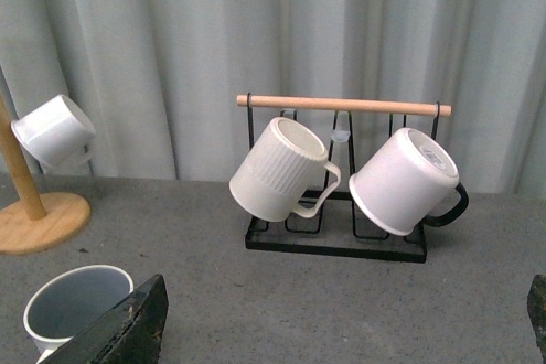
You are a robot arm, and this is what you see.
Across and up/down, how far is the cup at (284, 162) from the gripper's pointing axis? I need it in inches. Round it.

1 in to the left, 6 in down.

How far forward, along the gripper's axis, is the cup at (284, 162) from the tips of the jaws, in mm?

About 344 mm.

